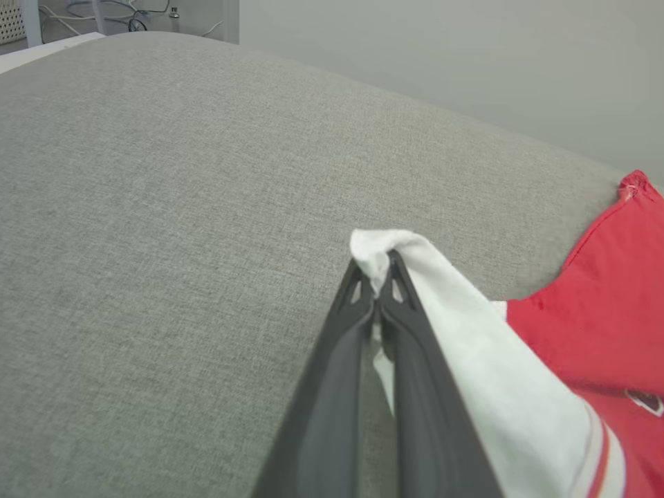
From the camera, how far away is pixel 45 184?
0.192 metres

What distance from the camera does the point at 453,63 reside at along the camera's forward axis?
1.791 ft

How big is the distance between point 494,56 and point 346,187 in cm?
48.0

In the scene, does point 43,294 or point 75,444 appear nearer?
point 75,444

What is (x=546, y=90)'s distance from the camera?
533 mm

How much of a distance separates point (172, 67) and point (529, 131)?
1.927 feet

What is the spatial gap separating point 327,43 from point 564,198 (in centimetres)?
49.6

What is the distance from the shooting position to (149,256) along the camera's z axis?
0.173 m

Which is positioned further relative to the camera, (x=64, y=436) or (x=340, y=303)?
(x=64, y=436)

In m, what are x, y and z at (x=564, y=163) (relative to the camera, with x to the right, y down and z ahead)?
(0.243, -0.089, 0.325)

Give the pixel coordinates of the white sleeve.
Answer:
(474,345)

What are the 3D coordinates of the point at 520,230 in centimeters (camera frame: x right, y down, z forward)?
(13.5, -1.3, 22.8)

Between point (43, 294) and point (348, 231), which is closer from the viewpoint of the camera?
point (43, 294)

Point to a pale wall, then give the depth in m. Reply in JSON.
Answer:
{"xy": [543, 69], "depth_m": 0.513}

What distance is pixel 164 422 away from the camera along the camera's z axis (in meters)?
0.133

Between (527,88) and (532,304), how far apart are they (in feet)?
1.717

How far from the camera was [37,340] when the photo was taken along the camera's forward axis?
0.469ft

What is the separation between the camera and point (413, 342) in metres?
0.072

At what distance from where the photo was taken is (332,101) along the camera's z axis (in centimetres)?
31.0
